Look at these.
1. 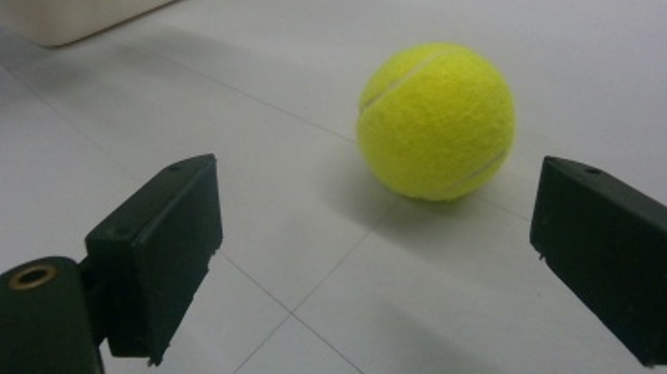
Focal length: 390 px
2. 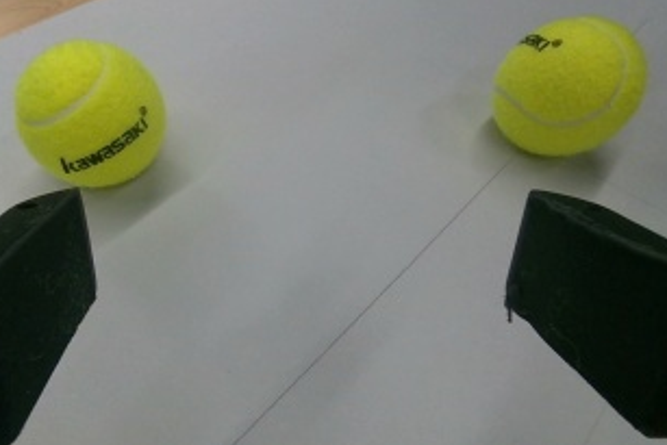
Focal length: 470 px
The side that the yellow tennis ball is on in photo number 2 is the left.
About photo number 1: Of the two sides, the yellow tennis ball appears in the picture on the right.
